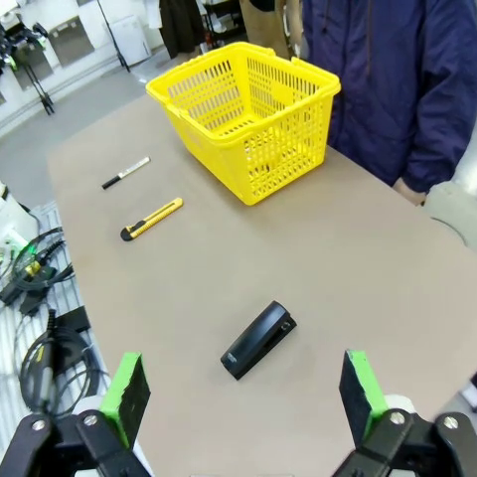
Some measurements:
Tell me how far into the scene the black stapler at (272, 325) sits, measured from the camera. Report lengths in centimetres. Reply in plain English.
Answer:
Relative to the camera, the black stapler at (272, 325) sits at a depth of 47.3 centimetres.
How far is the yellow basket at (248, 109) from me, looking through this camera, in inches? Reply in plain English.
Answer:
From where the picture was taken, the yellow basket at (248, 109) is about 33.7 inches away.
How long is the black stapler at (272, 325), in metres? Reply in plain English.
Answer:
The estimated length of the black stapler at (272, 325) is 0.113 metres.
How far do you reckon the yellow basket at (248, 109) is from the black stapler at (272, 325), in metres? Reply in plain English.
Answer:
The black stapler at (272, 325) lies at a distance from the yellow basket at (248, 109) of about 0.588 metres.
